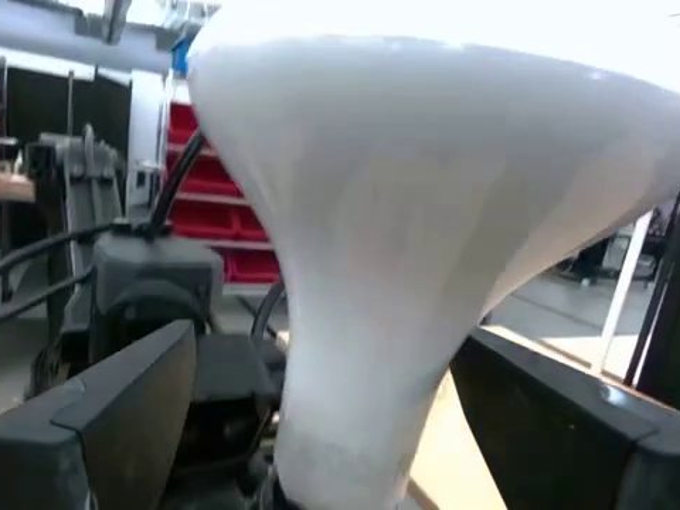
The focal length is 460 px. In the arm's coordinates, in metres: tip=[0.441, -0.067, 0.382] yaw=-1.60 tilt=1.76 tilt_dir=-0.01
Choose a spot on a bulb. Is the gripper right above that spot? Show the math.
Bulb: at (446, 133)
Going straight down, the gripper lands at: (315, 429)
Gap right in the picture ≈ 0.009 m
Gap up in the picture ≈ -0.037 m (as if seen from straight overhead; perspective puts the point's pixel above the landing spot)
Picture right, in the arm's axes = (cos(yaw), sin(yaw)) = (cos(-1.60), sin(-1.60)) = (-0.029, -1.000)
Picture up, in the arm's axes = (-sin(yaw), cos(yaw)) = (1.000, -0.029)
Move = gap right × picture right + gap up × picture up = 0.009 × (-0.029, -1.000) + (-0.037) × (1.000, -0.029) = (-0.037, -0.008) m
New position = tip + move = (0.441, -0.067) + (-0.037, -0.008) = (0.404, -0.075) m
Length of the move = √((-0.037)² + (-0.008)²) = 0.038 m
Lined up (within 0.02 m)? 0.038 ≥ 0.02, so no
